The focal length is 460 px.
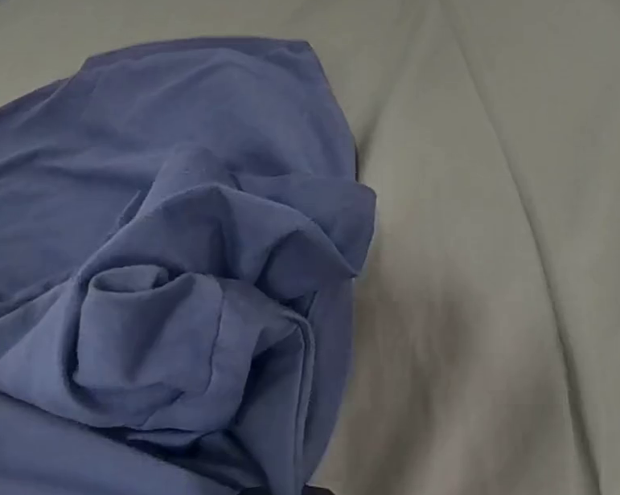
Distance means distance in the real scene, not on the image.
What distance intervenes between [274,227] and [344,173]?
7.9cm

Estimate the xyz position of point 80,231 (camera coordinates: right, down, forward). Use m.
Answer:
(-0.132, -0.012, 0.243)

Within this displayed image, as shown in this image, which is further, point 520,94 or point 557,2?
point 557,2

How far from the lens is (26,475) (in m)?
0.15

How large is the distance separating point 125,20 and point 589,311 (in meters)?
0.51

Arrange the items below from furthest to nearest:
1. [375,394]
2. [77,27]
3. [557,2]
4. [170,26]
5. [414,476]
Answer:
[77,27] > [170,26] > [557,2] > [375,394] > [414,476]

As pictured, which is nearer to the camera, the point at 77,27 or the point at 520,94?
the point at 520,94

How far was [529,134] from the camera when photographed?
0.799 ft

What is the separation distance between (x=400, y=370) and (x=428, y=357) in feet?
0.04

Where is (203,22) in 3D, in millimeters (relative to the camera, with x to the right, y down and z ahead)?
(-97, -213, 392)

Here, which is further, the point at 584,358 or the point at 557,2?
the point at 557,2

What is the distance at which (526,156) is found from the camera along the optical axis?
0.23 metres

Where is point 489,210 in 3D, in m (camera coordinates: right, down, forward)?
(0.089, -0.020, 0.217)

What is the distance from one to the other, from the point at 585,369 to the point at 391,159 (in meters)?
0.14

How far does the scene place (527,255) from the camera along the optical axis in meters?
0.20

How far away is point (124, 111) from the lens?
0.28 m

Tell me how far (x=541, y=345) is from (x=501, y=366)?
2.1cm

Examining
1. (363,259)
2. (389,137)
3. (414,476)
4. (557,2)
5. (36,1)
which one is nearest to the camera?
(414,476)

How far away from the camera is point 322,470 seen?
16.0 centimetres

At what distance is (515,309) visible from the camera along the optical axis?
185 mm

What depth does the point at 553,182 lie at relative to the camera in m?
0.22

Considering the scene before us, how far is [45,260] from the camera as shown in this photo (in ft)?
0.77

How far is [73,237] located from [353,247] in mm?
161
